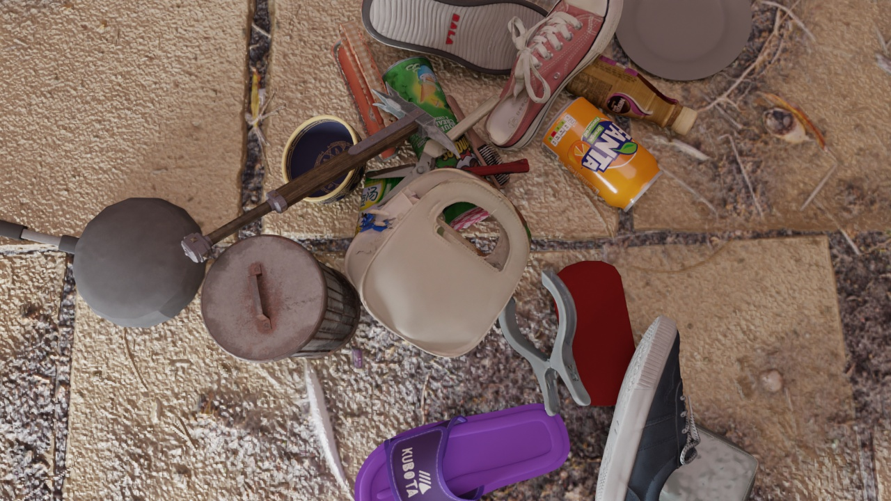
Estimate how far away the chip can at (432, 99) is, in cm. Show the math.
Opposite edges: (390, 66), (475, 224)
Real span across the line of sight: about 23.0 cm
Apparent span = sqrt((475 - 390)^2 + (224 - 66)^2) = 179 px
Focal length: about 640 px
Distance from the camera = focal length * real span / apparent span = 640 * 23.0 / 179 = 82.2 cm
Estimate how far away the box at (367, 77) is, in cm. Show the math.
Opposite edges: (339, 24), (383, 126)
Real span across the line of sight: about 14.7 cm
Apparent span = sqrt((383 - 339)^2 + (126 - 24)^2) = 111 px
Distance from the camera = focal length * real span / apparent span = 640 * 14.7 / 111 = 84.8 cm
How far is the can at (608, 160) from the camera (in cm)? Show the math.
Opposite edges: (557, 115), (644, 192)
Real span across the line of sight: about 14.6 cm
Apparent span = sqrt((644 - 557)^2 + (192 - 115)^2) = 116 px
Distance from the camera = focal length * real span / apparent span = 640 * 14.6 / 116 = 80.6 cm
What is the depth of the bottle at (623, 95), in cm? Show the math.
Opposite edges: (581, 71), (692, 126)
Real span across the line of sight: about 15.8 cm
Apparent span = sqrt((692 - 581)^2 + (126 - 71)^2) = 124 px
Distance from the camera = focal length * real span / apparent span = 640 * 15.8 / 124 = 81.5 cm
